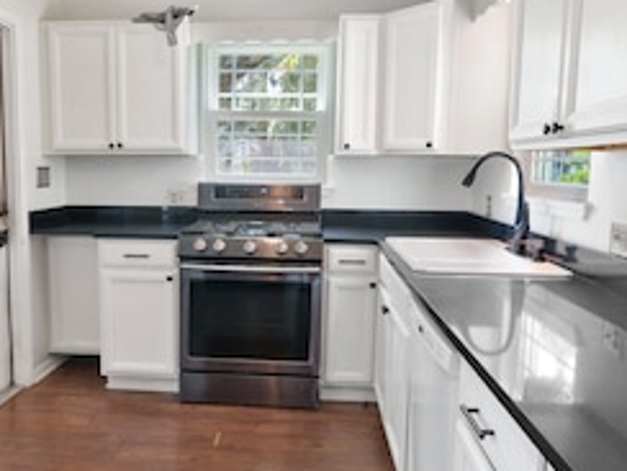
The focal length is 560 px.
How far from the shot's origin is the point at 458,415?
1394 mm

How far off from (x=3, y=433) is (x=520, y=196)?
263cm

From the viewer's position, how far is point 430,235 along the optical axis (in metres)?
3.38

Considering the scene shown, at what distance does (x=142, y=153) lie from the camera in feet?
10.6

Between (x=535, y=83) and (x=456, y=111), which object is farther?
(x=456, y=111)

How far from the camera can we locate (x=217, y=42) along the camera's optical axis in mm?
3273

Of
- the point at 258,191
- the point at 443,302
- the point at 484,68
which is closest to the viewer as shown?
the point at 443,302

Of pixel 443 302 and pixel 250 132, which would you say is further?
pixel 250 132

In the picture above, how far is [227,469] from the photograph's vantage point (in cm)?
236

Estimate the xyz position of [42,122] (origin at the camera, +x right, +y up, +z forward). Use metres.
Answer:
(-1.61, 0.67, 3.10)

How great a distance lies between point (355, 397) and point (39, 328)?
6.14ft

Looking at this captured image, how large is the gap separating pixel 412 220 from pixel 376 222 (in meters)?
0.22

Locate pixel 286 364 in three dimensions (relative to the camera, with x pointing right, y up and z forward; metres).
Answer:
(-0.17, -0.67, 2.96)

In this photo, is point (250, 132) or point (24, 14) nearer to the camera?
point (24, 14)

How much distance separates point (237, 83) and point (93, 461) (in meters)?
2.25

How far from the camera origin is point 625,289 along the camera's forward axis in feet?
5.81

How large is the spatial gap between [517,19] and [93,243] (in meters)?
2.48

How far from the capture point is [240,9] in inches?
130

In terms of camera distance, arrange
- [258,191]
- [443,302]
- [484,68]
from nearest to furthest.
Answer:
[443,302], [484,68], [258,191]

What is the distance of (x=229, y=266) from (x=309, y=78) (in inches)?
51.7

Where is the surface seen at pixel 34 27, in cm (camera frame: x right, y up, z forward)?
(-161, 120, 300)

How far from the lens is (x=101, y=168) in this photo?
135 inches

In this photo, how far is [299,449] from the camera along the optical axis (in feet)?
8.40
